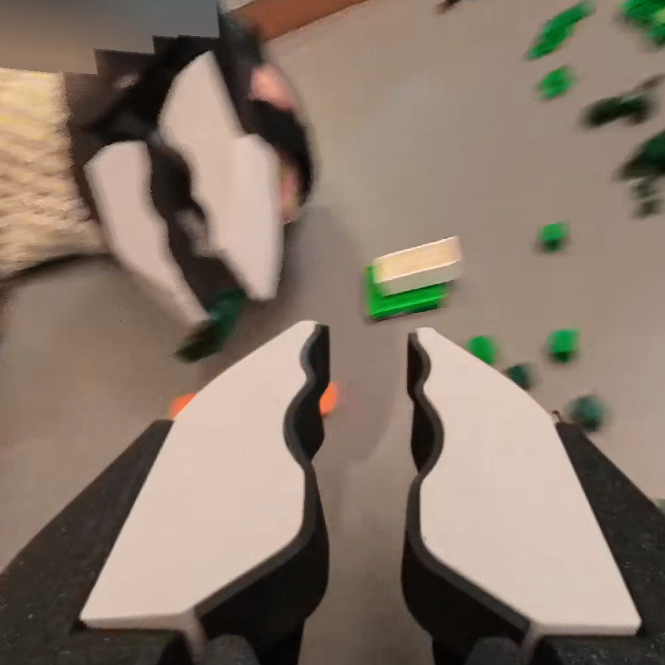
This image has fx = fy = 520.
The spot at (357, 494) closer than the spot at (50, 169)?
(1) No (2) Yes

2

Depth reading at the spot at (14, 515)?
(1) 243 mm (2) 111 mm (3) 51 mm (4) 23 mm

1

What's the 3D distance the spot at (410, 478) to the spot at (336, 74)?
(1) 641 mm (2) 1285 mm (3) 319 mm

3

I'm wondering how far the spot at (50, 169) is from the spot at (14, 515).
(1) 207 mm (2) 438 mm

1

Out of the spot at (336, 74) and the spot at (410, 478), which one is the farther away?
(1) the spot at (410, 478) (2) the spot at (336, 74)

2

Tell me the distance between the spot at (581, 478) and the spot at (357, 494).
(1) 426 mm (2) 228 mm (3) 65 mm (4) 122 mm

4

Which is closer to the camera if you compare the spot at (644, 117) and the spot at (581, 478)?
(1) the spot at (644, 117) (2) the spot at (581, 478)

2

